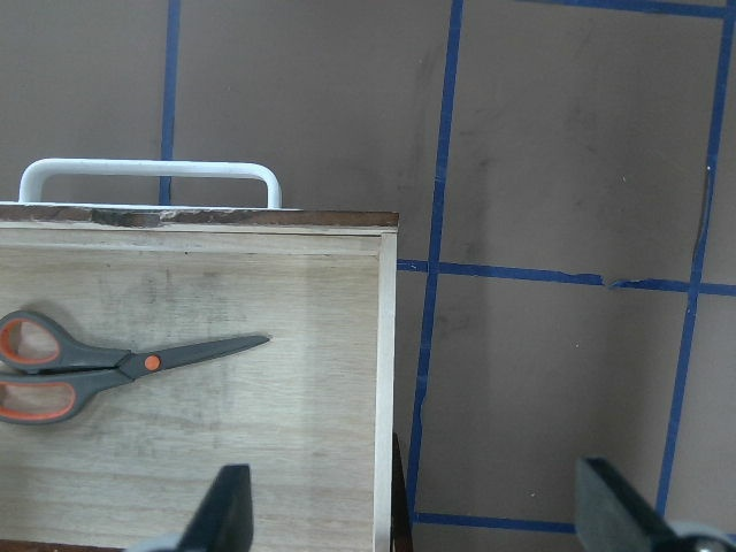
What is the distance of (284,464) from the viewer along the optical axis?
366 millimetres

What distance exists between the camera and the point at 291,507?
1.198 feet

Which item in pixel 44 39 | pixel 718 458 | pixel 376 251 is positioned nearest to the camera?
pixel 376 251

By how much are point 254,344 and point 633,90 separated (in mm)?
385

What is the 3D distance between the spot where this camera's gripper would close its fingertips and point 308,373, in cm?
21.7

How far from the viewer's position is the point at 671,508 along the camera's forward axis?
1.637ft

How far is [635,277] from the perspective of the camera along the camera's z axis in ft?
1.570

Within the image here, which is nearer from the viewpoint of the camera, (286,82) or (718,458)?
(286,82)

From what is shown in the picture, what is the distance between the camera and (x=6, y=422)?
366 mm

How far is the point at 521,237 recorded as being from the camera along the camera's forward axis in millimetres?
475

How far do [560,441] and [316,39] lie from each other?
1.387 ft

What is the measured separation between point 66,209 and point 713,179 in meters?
0.509

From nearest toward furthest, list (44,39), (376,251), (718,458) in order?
(376,251) < (44,39) < (718,458)

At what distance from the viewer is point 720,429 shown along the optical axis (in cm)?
49.2

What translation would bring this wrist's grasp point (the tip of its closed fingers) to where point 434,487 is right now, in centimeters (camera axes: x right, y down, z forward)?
(4.5, 14.1, 33.8)

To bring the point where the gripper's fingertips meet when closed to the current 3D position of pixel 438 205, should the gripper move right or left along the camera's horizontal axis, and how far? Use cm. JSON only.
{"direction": "right", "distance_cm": 4.6}

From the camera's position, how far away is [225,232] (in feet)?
1.097

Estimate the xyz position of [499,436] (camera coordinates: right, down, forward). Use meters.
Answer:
(0.116, 0.152, 0.493)

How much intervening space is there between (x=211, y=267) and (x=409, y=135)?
0.209m

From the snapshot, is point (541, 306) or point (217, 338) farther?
point (541, 306)

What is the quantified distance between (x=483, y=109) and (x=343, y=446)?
0.996 ft

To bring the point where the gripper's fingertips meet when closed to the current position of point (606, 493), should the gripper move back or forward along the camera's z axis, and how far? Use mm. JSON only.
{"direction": "back", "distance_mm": 33}

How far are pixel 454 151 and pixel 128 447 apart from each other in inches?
13.65

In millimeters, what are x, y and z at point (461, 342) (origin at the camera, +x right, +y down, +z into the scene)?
(79, 63, 484)

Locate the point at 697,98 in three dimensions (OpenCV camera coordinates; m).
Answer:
(0.283, -0.153, 0.463)

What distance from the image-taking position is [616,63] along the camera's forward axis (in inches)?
18.14

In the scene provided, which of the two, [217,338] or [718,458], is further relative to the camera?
[718,458]
